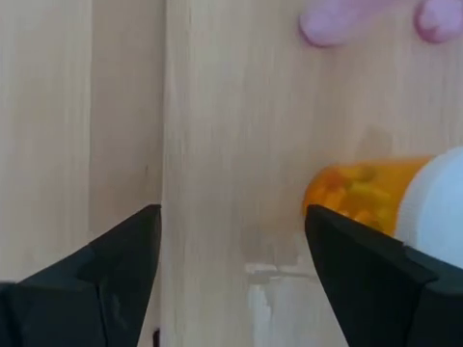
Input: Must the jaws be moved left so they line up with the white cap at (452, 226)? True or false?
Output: False.
